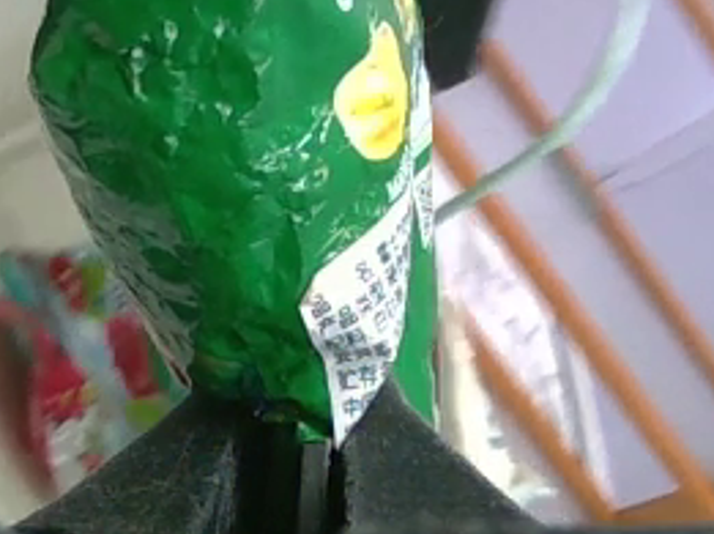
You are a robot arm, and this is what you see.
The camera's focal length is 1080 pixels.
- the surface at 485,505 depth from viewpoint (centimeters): 8.4
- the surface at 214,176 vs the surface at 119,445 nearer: surface at 214,176
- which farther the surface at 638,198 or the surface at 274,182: surface at 638,198
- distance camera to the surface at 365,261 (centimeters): 9.7
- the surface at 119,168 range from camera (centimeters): 8.5
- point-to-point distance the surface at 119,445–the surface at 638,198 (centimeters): 65.6
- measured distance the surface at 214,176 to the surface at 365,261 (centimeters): 1.9
